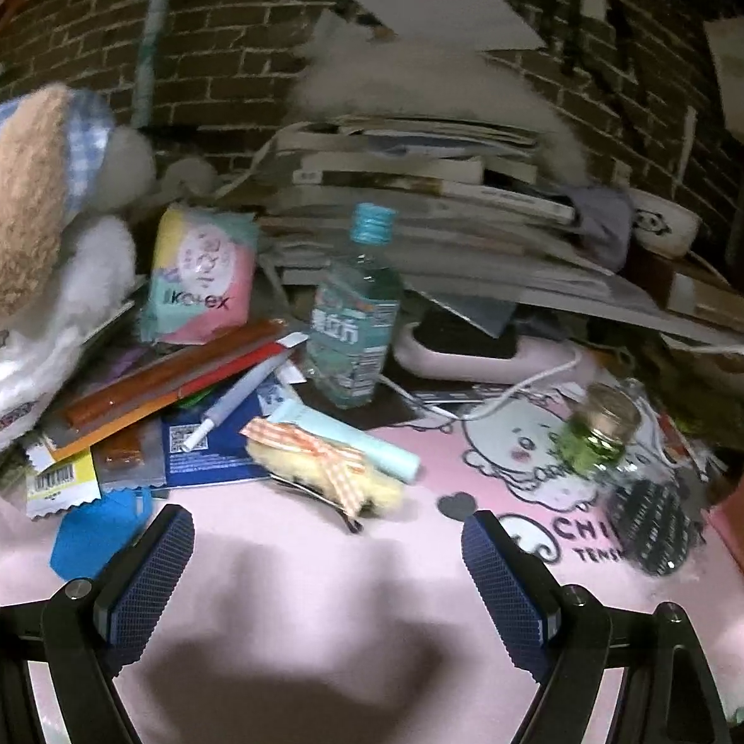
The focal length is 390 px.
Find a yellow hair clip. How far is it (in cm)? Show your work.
Pixel: (323, 473)
Opposite edges: (249, 422), (393, 510)
Apparent size = √((393 − 249)² + (510 − 422)²) = 169 px
Physical size ≈ 6.9 cm
Distance from the camera = focal length × physical size / apparent size = 390 × 6.9 / 169 = 15.9 cm
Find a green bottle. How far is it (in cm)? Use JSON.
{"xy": [355, 311], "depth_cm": 19.1}
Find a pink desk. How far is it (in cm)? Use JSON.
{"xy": [297, 583], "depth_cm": 13.8}
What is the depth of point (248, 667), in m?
0.108
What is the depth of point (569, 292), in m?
0.259
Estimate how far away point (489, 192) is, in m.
0.277
